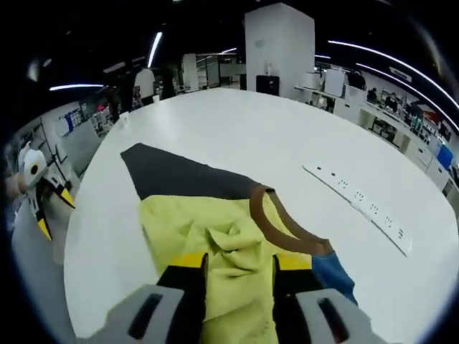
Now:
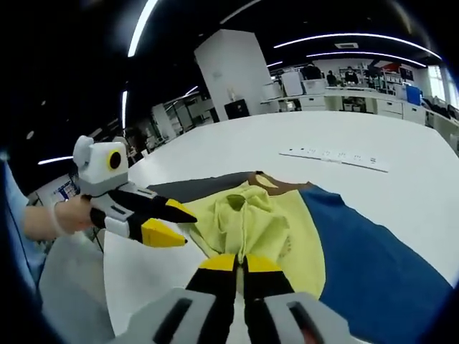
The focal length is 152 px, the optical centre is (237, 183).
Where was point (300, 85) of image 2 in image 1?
[342, 88]
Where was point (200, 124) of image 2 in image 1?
[226, 85]
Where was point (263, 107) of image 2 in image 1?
[295, 92]
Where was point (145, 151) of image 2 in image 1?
[157, 97]
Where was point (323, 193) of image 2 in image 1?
[339, 274]
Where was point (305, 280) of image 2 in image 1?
out of view
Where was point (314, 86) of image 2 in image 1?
[355, 95]
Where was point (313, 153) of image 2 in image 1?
[343, 188]
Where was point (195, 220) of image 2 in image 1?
moved
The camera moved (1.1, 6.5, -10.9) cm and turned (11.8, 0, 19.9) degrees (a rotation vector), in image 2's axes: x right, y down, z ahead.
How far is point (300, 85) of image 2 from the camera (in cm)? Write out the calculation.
In image 1: (342, 88)
Lens distortion: too large to triangulate
Estimated depth ≈ 167.0 cm
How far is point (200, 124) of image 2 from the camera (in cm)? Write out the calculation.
In image 1: (226, 85)
Lens distortion: too large to triangulate
Estimated depth ≈ 498.6 cm
